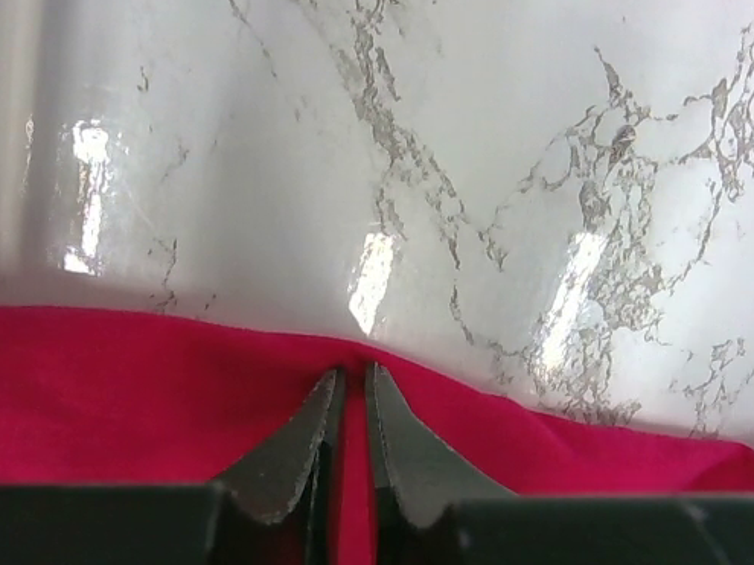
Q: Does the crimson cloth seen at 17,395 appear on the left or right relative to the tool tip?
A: left
